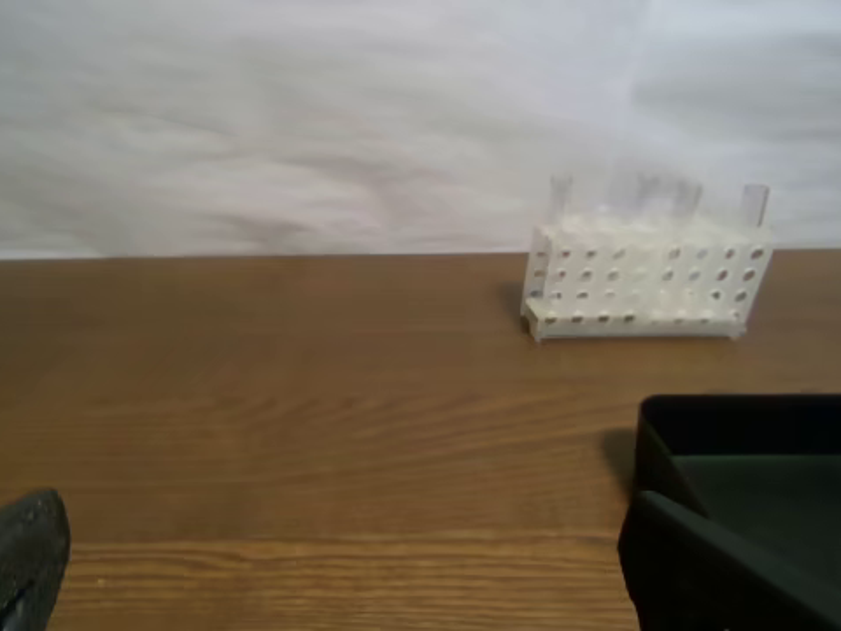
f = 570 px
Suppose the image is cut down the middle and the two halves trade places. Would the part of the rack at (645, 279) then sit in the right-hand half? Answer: No.
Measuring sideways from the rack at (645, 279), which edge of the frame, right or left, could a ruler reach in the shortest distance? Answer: Right.
